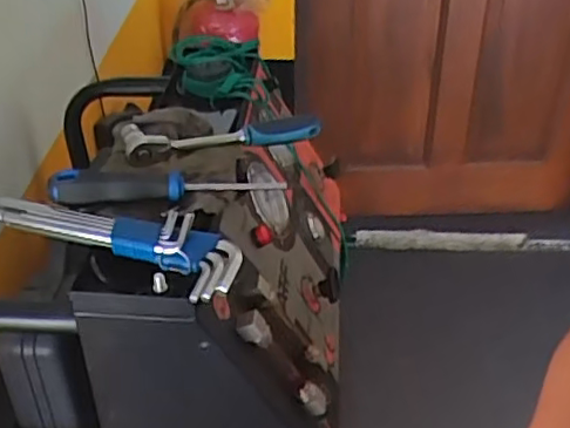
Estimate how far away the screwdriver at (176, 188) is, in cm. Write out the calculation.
Edge pixels: (47, 188), (286, 188)
Actual size parallel to the image plane ≈ 19.7 cm
Apparent size = 286 - 47 = 239 px
Focal length ≈ 700 px
Depth = focal length × actual size / apparent size = 700 × 19.7 / 239 = 57.7 cm
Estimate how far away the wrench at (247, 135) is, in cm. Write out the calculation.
Edge pixels: (121, 141), (318, 134)
Actual size parallel to the image plane ≈ 18.3 cm
Apparent size = √((318 - 121)² + (141 - 134)²) = 197 px
Depth = focal length × actual size / apparent size = 700 × 18.3 / 197 = 65.0 cm
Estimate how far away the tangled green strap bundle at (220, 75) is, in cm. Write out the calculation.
Edge pixels: (170, 59), (260, 59)
Actual size parallel to the image plane ≈ 10.3 cm
Apparent size = 260 - 170 = 90 px
Depth = focal length × actual size / apparent size = 700 × 10.3 / 90 = 80.1 cm
